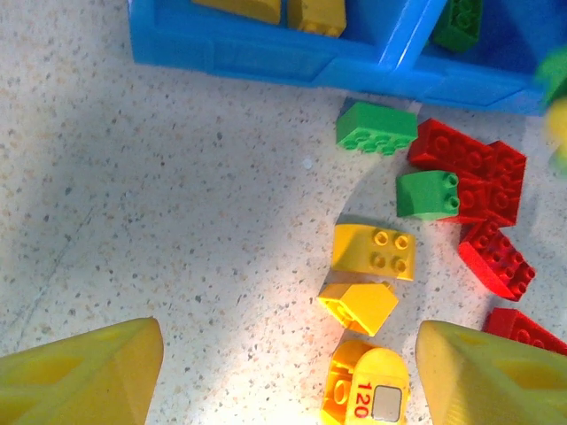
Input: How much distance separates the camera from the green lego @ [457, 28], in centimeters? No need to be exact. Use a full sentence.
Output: From the viewpoint of this photo, the green lego @ [457, 28] is 29 cm away.
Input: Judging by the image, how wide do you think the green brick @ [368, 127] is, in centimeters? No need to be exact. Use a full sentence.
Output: Width-wise, the green brick @ [368, 127] comes in at 3 cm.
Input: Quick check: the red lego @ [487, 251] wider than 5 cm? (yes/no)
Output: No.
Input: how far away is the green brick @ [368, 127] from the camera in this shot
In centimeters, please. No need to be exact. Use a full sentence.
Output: The green brick @ [368, 127] lies at roughly 23 cm from the camera.
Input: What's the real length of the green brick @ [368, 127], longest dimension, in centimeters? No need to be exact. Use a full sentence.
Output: The estimate for the length of the green brick @ [368, 127] is 6 cm.
